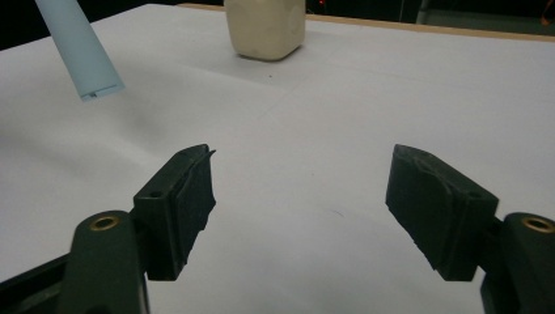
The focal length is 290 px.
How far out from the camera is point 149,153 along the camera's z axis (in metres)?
0.234

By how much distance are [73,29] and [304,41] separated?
28.3cm

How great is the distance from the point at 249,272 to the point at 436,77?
0.883ft

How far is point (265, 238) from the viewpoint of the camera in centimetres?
16.7

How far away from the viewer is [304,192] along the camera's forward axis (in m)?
0.191

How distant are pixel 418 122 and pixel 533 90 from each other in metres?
0.123

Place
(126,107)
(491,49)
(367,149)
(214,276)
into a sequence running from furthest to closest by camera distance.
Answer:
(491,49) > (126,107) > (367,149) > (214,276)

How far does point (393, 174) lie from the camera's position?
0.320 ft

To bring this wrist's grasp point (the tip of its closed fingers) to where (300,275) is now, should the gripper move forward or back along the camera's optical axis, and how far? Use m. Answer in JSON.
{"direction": "forward", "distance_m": 0.037}

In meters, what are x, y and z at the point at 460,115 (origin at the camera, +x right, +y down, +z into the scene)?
(0.156, -0.035, 0.241)

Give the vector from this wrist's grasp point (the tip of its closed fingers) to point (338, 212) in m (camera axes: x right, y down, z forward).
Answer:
(0.029, 0.028, 0.065)

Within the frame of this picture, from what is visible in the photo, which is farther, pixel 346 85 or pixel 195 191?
pixel 346 85

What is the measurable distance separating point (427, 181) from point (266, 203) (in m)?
0.120

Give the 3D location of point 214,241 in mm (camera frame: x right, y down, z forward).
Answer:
(-37, 50, 168)

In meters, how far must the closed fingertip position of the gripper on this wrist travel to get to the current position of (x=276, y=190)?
0.085

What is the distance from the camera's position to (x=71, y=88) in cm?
33.7

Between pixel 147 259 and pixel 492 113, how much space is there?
0.926ft

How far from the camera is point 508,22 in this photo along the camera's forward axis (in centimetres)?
115.6

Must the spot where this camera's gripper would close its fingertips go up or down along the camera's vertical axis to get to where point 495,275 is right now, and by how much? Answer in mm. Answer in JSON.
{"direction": "down", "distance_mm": 21}

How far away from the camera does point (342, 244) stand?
0.162 metres

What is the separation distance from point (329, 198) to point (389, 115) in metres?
0.110

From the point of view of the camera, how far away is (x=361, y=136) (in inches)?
9.10

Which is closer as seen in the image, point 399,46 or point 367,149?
point 367,149

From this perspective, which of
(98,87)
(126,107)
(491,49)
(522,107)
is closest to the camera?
(98,87)

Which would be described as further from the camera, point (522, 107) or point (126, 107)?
point (126, 107)

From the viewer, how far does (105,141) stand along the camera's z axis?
0.821 feet

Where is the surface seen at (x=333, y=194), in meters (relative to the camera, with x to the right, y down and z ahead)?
(0.037, 0.025, 0.189)
